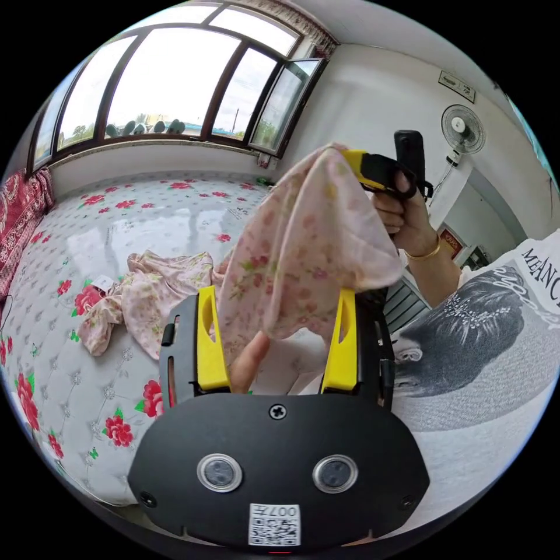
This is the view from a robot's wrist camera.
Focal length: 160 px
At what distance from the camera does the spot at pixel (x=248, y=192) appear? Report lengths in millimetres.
about 1549 millimetres
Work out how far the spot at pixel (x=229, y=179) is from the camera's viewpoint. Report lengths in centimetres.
about 173.6 centimetres
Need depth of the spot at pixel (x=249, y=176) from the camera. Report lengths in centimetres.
about 201.3 centimetres
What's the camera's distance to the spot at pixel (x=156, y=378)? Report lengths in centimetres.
about 29.3 centimetres
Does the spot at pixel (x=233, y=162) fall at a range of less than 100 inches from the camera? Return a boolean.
true
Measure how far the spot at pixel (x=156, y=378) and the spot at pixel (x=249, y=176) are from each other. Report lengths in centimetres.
about 246.2 centimetres
